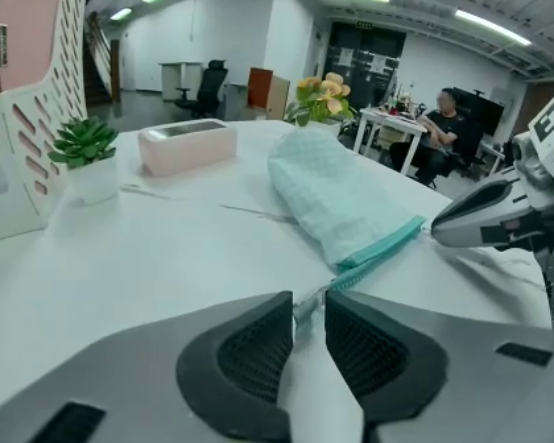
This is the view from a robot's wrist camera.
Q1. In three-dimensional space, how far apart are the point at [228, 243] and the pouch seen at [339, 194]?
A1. 11.8 cm

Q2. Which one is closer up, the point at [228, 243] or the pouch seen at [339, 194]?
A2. the point at [228, 243]

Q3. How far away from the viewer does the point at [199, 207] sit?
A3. 19.8 cm

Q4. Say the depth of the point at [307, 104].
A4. 28.4 cm

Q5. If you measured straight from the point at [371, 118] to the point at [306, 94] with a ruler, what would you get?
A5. 152.2 cm

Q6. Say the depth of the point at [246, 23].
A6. 217.6 cm

